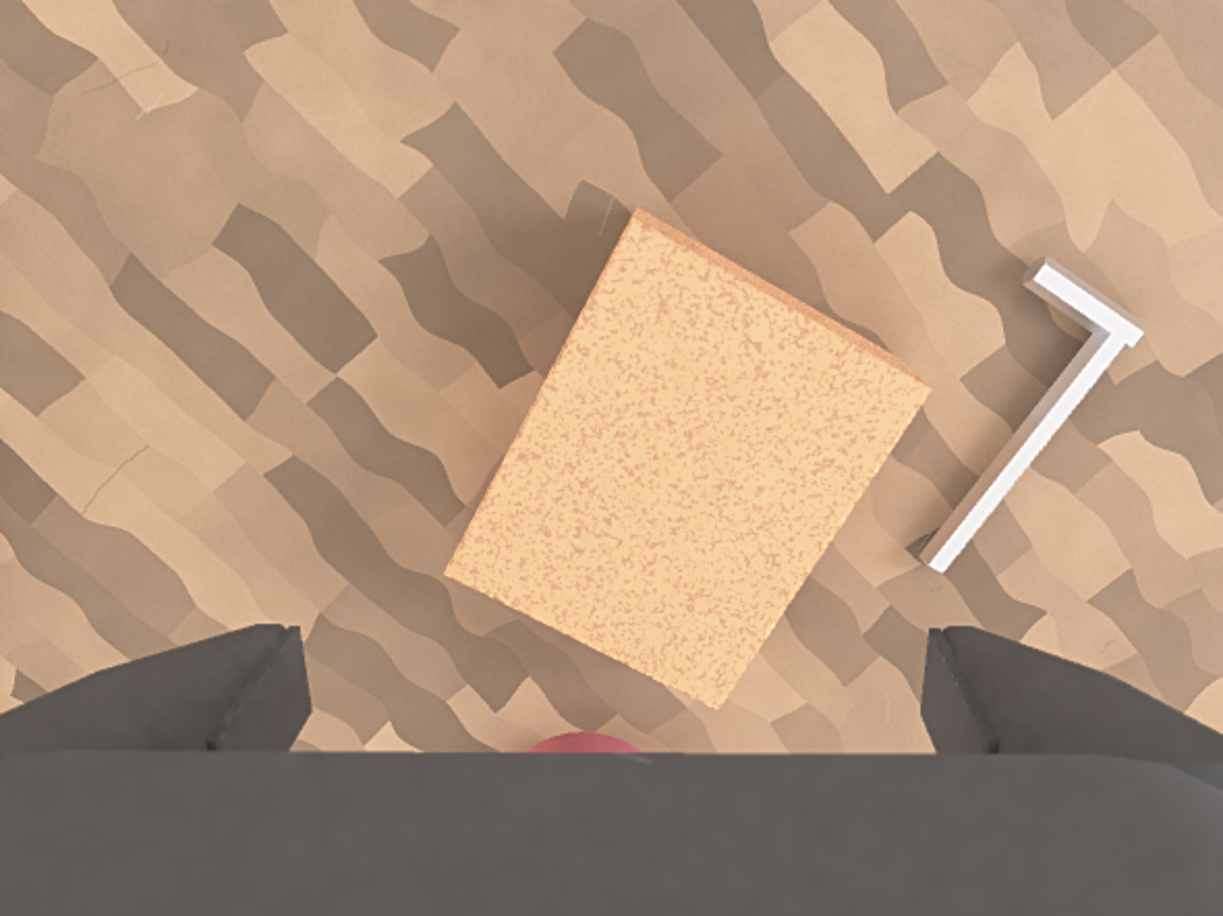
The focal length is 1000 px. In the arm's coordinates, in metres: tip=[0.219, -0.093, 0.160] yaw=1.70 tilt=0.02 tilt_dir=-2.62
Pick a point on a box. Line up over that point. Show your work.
Box: at (685, 463)
Where the gripper would land: (635, 501)
Error right in the picture ≈ 0.011 m
Error up in the picture ≈ 0.010 m
Picture right, in the arm's axes = (cos(yaw), sin(yaw)) = (cos(1.70), sin(1.70)) = (-0.129, 0.992)
Picture up, in the arm's axes = (-sin(yaw), cos(yaw)) = (-0.992, -0.129)
Move = error right · picture right + error up · picture up = 0.011 · (-0.129, 0.992) + 0.010 · (-0.992, -0.129) = (-0.011, 0.010) m
Target = tip + move = (0.219, -0.093) + (-0.011, 0.010) = (0.208, -0.083) m
Distance to move = √((-0.011)² + 0.010²) = 0.015 m
Already lined up (within 0.02 m)? 0.015 < 0.02, so yes
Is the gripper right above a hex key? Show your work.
Hex key: at (1054, 405)
Where the gripper would land: (635, 501)
Error right in the picture ≈ 0.102 m
Error up in the picture ≈ 0.016 m
Picture right, in the arm's axes = (cos(yaw), sin(yaw)) = (cos(1.70), sin(1.70)) = (-0.129, 0.992)
Picture up, in the arm's axes = (-sin(yaw), cos(yaw)) = (-0.992, -0.129)
Move = error right · picture right + error up · picture up = 0.102 · (-0.129, 0.992) + 0.016 · (-0.992, -0.129) = (-0.029, 0.099) m
Target = tip + move = (0.219, -0.093) + (-0.029, 0.099) = (0.190, 0.006) m
Distance to move = √((-0.029)² + 0.099²) = 0.103 m
Lined up (within 0.02 m)? 0.103 ≥ 0.02, so no
